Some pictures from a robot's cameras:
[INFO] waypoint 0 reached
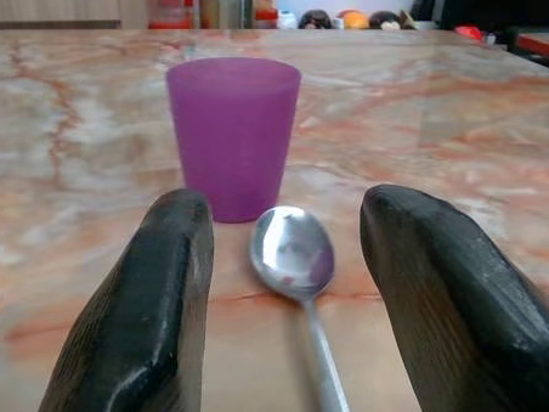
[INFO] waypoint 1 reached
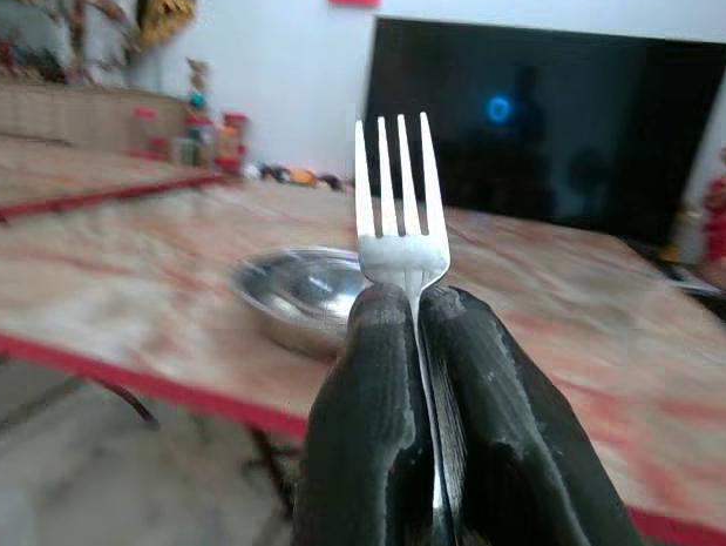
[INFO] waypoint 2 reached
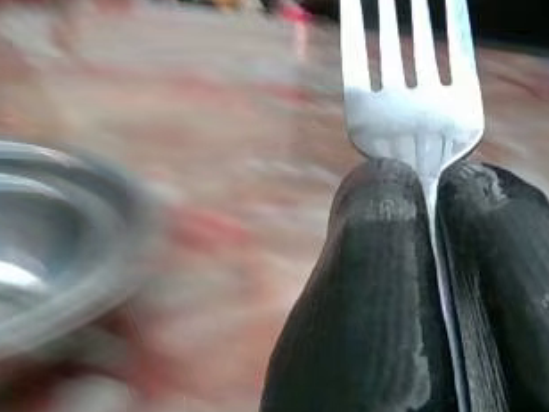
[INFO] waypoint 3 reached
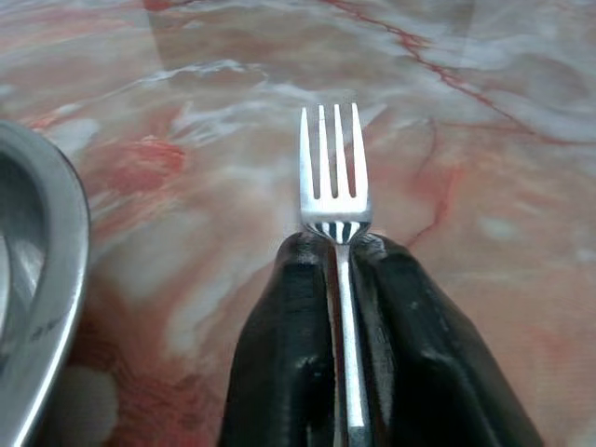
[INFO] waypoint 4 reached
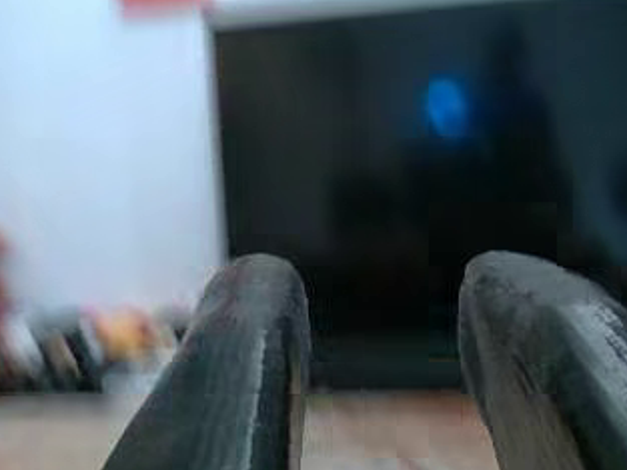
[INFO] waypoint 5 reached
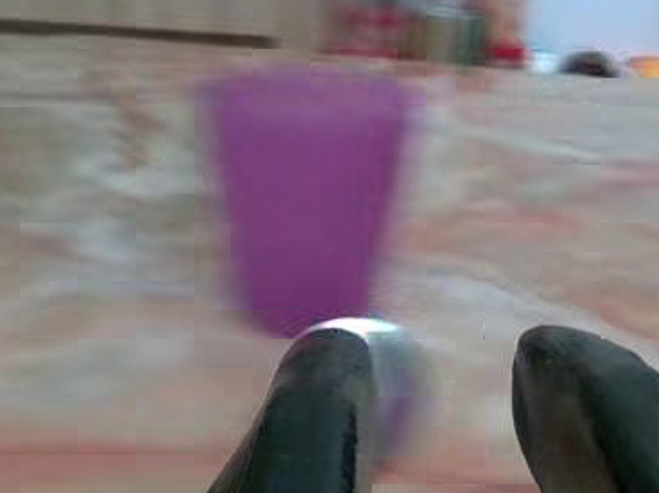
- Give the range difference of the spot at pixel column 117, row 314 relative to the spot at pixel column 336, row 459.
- 206 millimeters
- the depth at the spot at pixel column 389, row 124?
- 220 millimeters
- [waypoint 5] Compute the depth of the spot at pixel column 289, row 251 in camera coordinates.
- 238 millimeters
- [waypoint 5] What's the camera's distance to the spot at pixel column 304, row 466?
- 63 millimeters
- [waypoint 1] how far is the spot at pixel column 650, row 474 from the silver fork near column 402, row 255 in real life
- 254 millimeters
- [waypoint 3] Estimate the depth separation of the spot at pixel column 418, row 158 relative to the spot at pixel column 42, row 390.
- 104 millimeters
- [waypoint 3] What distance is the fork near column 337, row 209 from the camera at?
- 133 millimeters
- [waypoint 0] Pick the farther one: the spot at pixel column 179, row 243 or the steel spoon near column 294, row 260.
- the steel spoon near column 294, row 260
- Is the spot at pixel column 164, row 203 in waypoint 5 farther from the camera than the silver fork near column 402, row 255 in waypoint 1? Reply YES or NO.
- YES
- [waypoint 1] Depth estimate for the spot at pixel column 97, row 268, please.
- 479 millimeters
